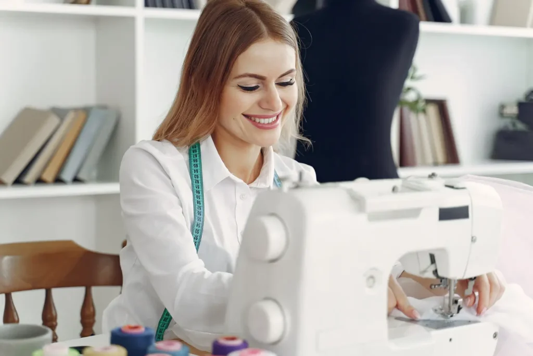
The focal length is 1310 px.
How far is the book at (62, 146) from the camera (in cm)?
331.8
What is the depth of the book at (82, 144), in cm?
334.4
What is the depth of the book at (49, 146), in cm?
329.9
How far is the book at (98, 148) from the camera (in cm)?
337.3
